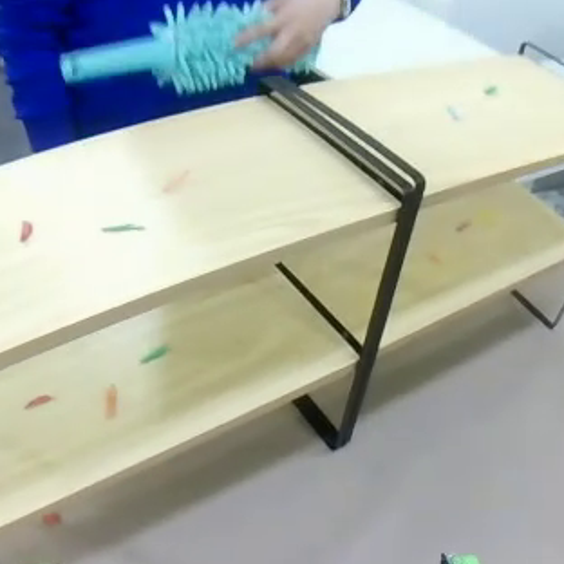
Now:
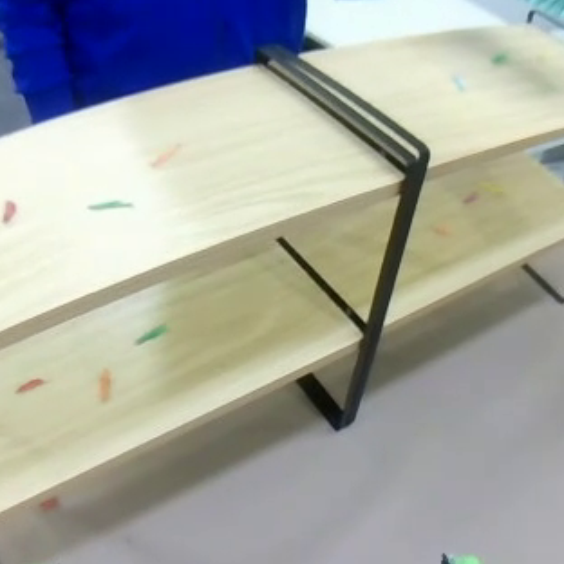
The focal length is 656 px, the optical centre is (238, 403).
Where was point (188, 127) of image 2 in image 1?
[196, 154]
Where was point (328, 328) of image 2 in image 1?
[325, 349]
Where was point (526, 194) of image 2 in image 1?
[517, 221]
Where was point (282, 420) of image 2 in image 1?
[280, 440]
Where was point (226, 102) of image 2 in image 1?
[232, 131]
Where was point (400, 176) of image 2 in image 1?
[397, 204]
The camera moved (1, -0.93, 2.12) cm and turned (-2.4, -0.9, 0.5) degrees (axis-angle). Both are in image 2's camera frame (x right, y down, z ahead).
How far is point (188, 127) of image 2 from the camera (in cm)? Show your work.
Match in image 1: (196, 154)
Lens distortion: too large to triangulate
Estimated depth ≈ 47.0 cm
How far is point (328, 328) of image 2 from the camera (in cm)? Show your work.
Match in image 1: (325, 349)
Lens distortion: small
Without the rotation = (325, 349) rotated by (2.4, 0.9, -0.5) degrees = (335, 320)
Disparity in y = 320 - 328 = -8 px, too small to triangulate
Estimated depth ≈ 60.2 cm
